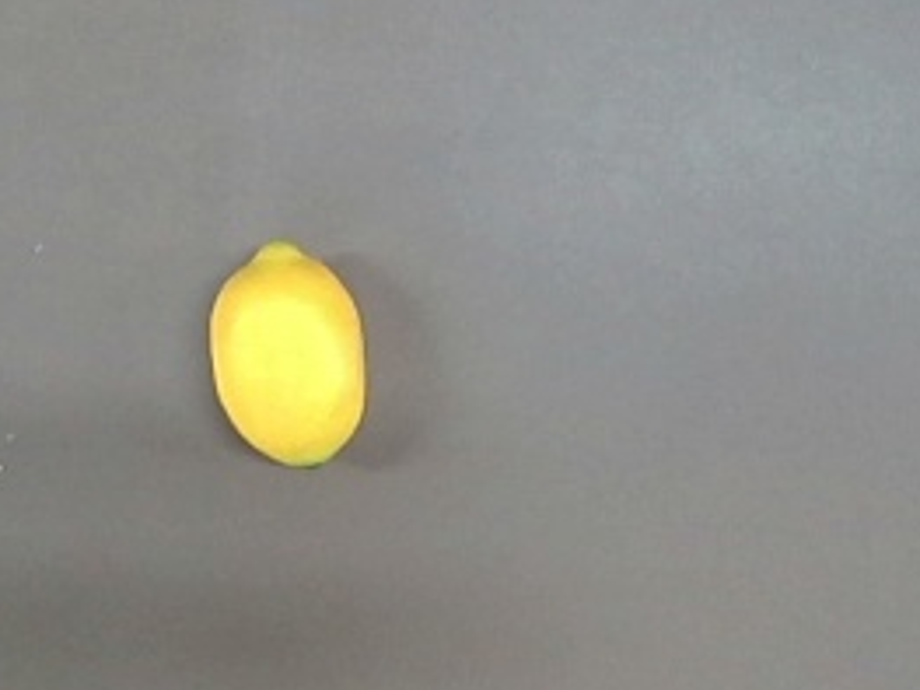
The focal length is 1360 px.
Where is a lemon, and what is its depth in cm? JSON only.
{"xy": [288, 323], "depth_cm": 52.9}
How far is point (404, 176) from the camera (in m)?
0.574
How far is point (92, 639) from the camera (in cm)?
59.4
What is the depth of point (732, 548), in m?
0.590
